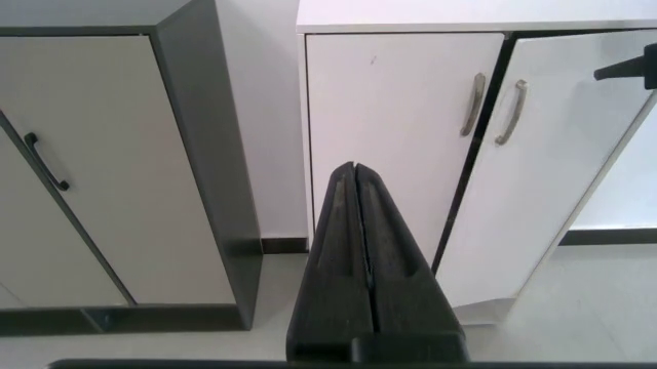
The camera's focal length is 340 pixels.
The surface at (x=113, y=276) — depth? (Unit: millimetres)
Around 696 mm.
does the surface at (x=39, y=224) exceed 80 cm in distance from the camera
No.
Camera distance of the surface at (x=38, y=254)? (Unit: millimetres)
Around 654 mm.
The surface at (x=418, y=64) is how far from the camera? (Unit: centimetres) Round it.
Around 41 cm.
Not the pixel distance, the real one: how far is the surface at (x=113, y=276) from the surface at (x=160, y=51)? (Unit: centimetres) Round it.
Around 51 cm.
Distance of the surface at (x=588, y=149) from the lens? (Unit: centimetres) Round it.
Around 50 cm.
